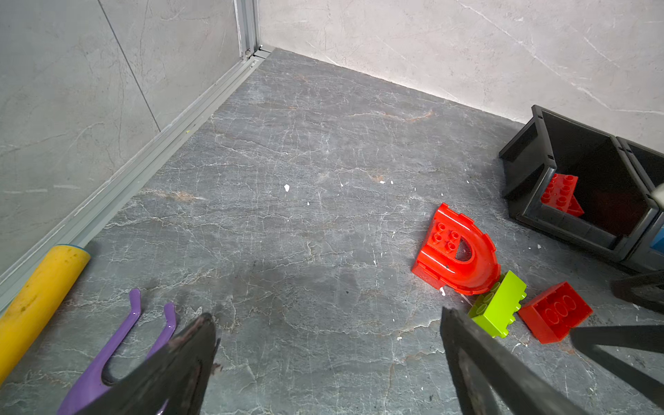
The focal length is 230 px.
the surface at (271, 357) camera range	19 cm
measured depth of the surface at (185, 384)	8 cm
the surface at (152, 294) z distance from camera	20 cm
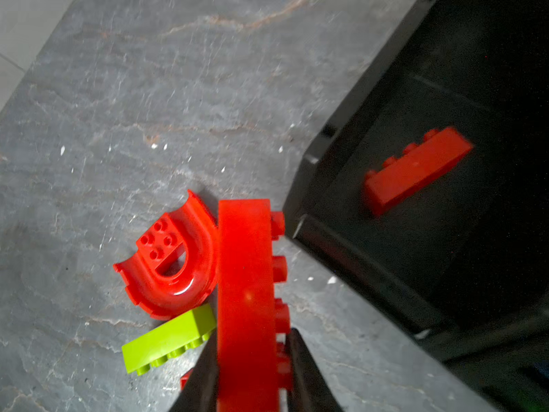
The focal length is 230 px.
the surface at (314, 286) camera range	18 cm
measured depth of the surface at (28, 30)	35 cm
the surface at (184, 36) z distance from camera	26 cm
